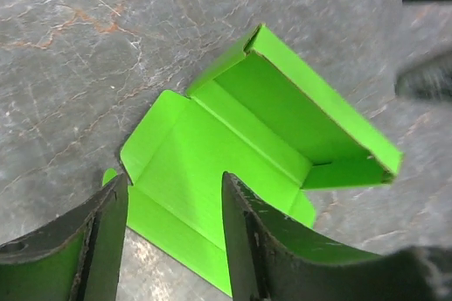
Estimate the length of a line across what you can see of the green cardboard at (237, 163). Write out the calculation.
Real span ≈ 14.8 cm
Edge pixels: (139, 233), (337, 94)
Apparent span = √((337 - 139)² + (233 - 94)²) = 242 px
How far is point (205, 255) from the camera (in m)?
0.233
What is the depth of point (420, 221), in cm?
33.0
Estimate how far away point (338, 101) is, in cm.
20.1
